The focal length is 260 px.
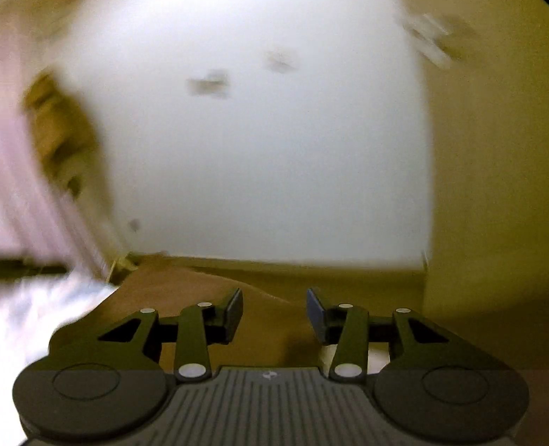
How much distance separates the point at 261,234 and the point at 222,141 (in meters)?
0.530

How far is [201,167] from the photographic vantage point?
51.39 inches

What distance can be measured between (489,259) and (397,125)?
626 mm

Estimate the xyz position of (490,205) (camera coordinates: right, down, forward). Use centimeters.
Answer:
(72.3, -7.0, 65.5)

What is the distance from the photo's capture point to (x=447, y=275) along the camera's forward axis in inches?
32.41

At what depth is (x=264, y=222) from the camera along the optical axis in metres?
1.354

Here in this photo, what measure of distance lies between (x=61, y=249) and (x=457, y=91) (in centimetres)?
220.9

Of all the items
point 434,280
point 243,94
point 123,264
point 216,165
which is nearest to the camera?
point 434,280

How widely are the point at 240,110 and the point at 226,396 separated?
1165 mm

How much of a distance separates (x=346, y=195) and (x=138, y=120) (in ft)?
3.946

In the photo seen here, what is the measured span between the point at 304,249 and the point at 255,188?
41.0 cm

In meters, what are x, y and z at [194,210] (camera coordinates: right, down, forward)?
(-0.467, -0.073, 1.484)

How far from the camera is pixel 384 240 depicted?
1.170 metres

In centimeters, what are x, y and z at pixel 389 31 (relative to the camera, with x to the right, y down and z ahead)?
(41.8, -70.7, 70.0)

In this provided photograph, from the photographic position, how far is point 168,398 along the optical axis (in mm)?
45

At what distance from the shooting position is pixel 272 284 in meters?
1.372

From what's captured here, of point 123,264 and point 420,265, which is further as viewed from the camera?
point 123,264

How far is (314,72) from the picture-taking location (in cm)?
88.8

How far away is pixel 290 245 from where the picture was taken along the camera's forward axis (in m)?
1.379

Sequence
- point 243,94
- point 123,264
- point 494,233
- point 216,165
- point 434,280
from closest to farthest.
point 494,233, point 434,280, point 243,94, point 216,165, point 123,264

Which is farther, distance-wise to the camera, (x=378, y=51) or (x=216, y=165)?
(x=216, y=165)

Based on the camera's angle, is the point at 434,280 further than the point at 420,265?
No

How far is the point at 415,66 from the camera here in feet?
2.416
